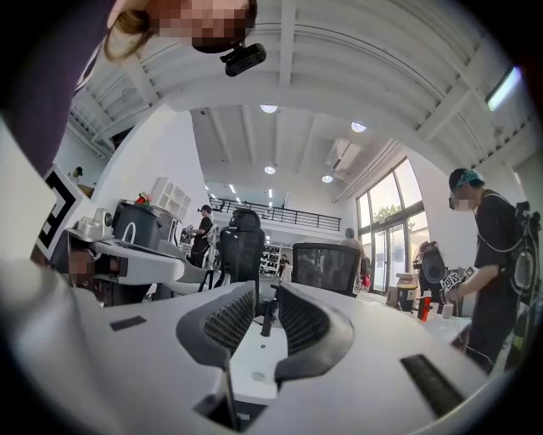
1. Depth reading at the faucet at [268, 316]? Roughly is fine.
0.5 meters
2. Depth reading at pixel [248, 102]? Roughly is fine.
1.1 meters
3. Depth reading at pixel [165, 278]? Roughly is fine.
0.1 meters
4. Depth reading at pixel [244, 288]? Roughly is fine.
0.1 meters
